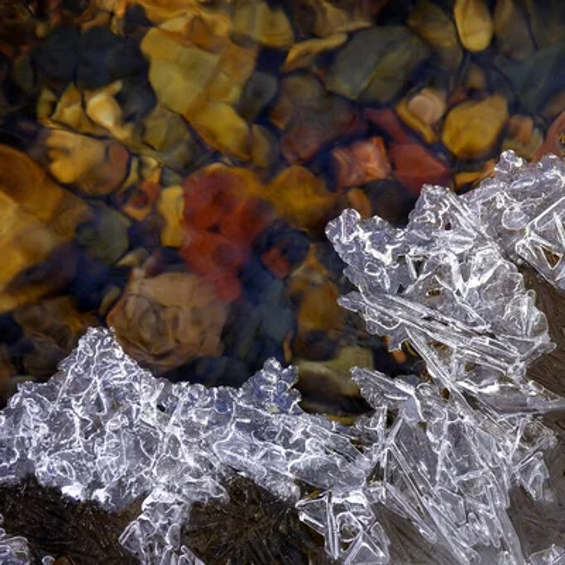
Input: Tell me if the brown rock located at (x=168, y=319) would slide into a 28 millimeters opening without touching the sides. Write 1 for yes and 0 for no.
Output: 0
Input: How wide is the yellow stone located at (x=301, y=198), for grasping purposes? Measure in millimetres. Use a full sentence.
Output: The width across the yellow stone located at (x=301, y=198) works out to 40 millimeters.
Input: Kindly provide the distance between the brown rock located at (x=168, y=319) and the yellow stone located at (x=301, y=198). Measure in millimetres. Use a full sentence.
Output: The estimated distance from the yellow stone located at (x=301, y=198) to the brown rock located at (x=168, y=319) is 105 millimeters.
